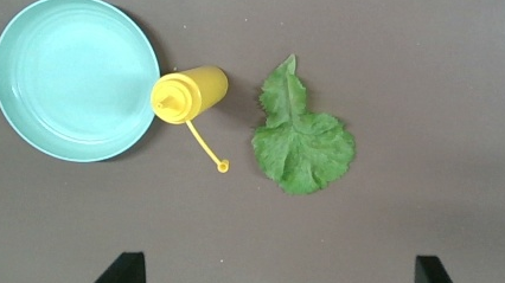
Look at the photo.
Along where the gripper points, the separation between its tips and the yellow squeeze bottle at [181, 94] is 0.256 metres.
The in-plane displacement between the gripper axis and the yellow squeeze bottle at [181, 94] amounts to 0.106 metres to the left and 0.035 metres up.
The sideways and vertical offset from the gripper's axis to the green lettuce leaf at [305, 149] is 0.003 metres to the right and 0.049 metres down.
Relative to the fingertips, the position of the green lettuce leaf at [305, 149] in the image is higher.
